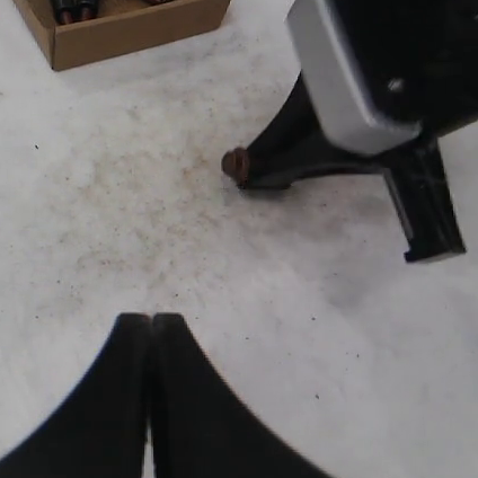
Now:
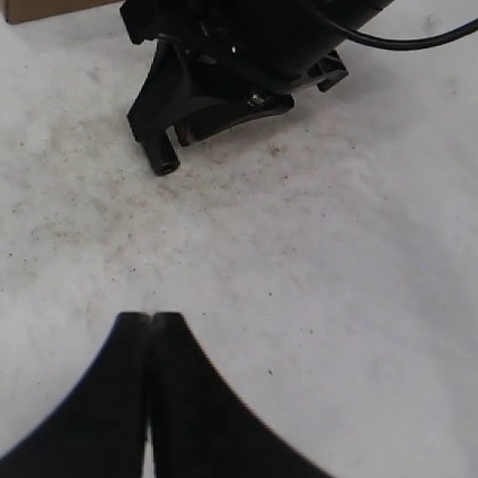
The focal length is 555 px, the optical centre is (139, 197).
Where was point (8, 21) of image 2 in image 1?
[53, 69]
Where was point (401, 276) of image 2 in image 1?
[449, 300]
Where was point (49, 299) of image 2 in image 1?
[95, 324]
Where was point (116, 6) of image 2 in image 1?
[153, 50]
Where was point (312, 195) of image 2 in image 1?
[352, 221]
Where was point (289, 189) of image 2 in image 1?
[328, 216]
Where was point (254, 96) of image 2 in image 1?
moved
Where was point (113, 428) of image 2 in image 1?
on the gripper
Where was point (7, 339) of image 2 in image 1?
[56, 363]
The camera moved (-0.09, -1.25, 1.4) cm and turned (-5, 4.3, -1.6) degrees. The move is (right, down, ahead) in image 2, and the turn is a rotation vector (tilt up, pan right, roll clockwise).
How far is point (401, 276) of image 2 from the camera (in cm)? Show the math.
Match in image 1: (449, 300)
Lens distortion: small
Corrected for the turn = (449, 300) rotated by (5, -4.3, 1.6) degrees = (391, 255)
Disparity in y = 255 - 276 = -21 px
Pixels from centre = 255 - 197 = 58 px
Depth = (focal length * move down - pixels from centre * move ahead) / disparity = (555 * (-1.25) - 58 * 1.4) / (-21) = (-693.75 - 81.2) / (-21) = -774.95 / (-21) = 36.9 cm
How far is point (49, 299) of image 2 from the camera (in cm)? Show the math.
Match in image 1: (95, 324)
Lens distortion: small
Corrected for the turn = (95, 324) rotated by (5, -4.3, 1.6) degrees = (51, 273)
Disparity in y = 273 - 299 = -26 px
Pixels from centre = 273 - 197 = 76 px
Depth = (focal length * move down - pixels from centre * move ahead) / disparity = (555 * (-1.25) - 76 * 1.4) / (-26) = (-693.75 - 106.4) / (-26) = -800.15 / (-26) = 30.8 cm
